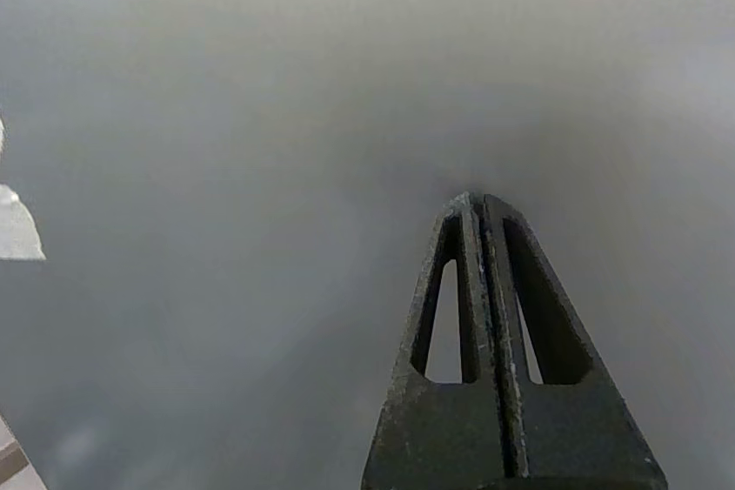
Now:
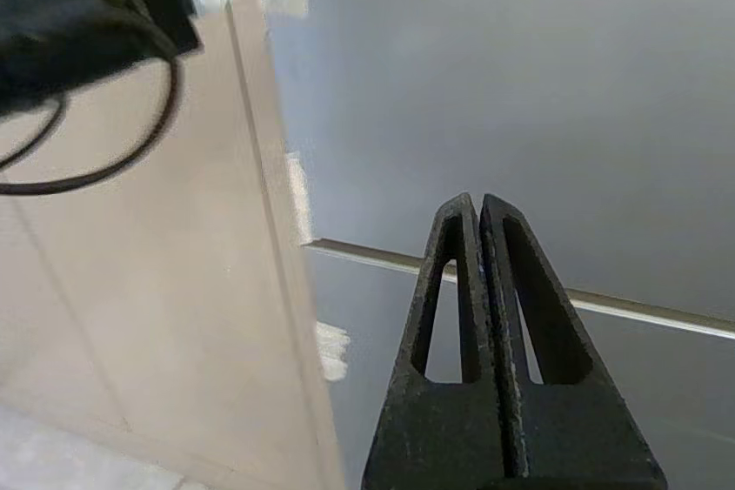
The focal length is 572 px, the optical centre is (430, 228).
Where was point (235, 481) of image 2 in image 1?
out of view
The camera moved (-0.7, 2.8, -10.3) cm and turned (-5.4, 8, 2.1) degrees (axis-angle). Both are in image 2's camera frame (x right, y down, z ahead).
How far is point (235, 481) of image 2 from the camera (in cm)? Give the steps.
Same point in image 1: out of view, so can't triangulate
Depth by eye ≈ 109.8 cm
